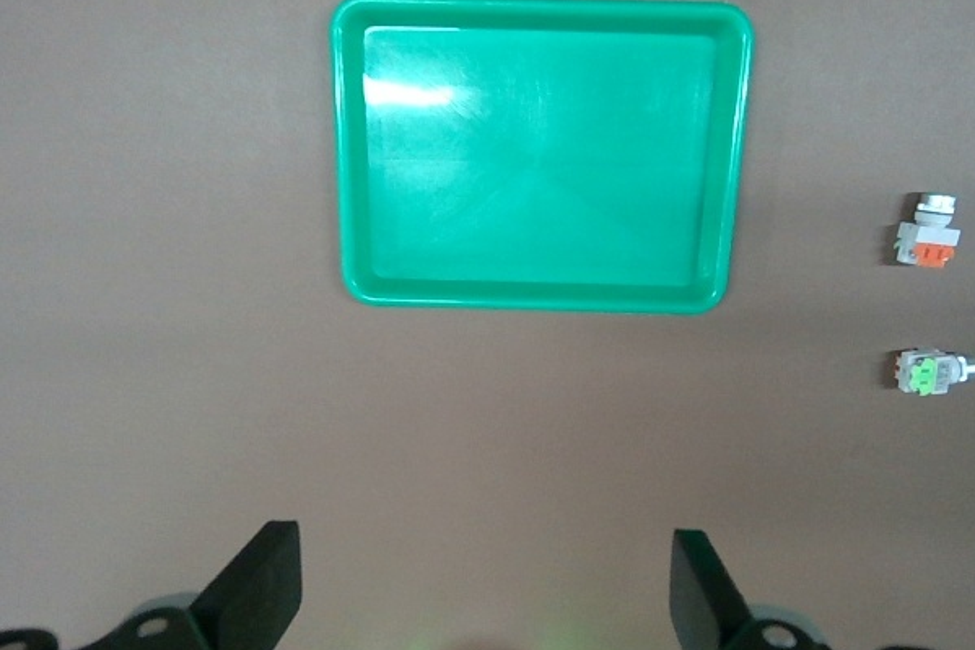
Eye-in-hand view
[INFO] axial distance tip to the green tray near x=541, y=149: 39.7 cm
[INFO] jaw alignment to the green tray: right 2.3 cm; up 18.1 cm
